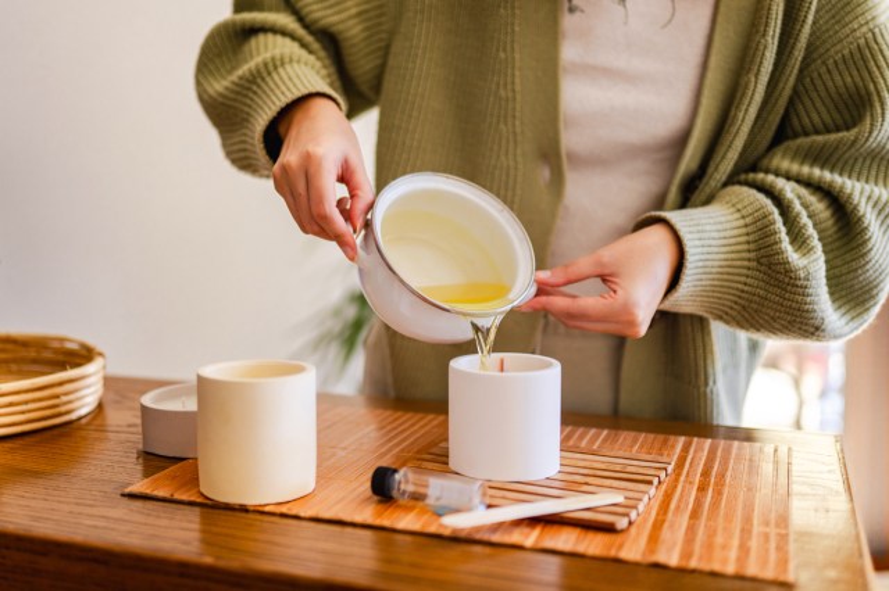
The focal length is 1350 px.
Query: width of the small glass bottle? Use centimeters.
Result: 2.3
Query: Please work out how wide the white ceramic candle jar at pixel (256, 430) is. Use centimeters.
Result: 7.6
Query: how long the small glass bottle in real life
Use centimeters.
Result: 7.6
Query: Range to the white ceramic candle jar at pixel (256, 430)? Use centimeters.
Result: 87.2
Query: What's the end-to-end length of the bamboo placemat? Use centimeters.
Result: 43.4
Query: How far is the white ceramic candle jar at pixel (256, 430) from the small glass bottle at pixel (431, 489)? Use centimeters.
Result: 11.9
